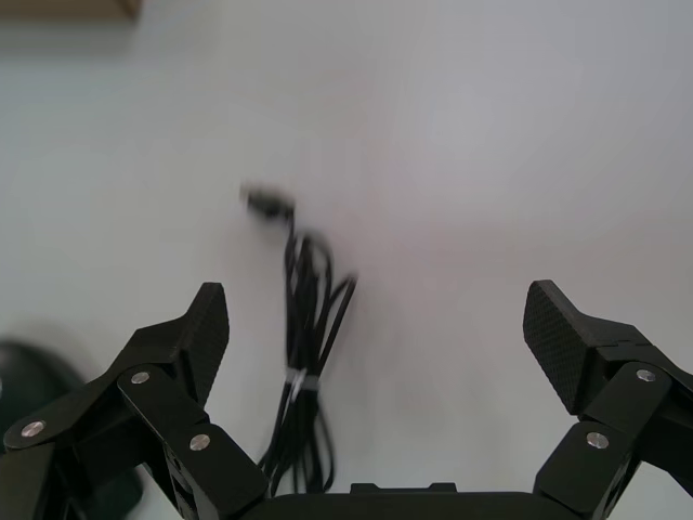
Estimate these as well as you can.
Which of the surface at x=51, y=417 and the surface at x=182, y=222 is at the front, depth-wise? surface at x=51, y=417
What depth would a depth sensor at the camera report for the surface at x=595, y=262 (mm)? A rough figure will do. 214
If I drew a straight line from the surface at x=532, y=205 to the surface at x=420, y=62, how long would it be (mm)? A rough figure will do. 90
Estimate how far from the lens the surface at x=448, y=247 is. Give it in mm. A rough figure will do. 224
What's the camera depth reading for the surface at x=532, y=205 (mm)? A rough figure will do. 221
Where along the depth axis is the surface at x=420, y=62, counting from the camera (mm)? A rough figure will do. 238
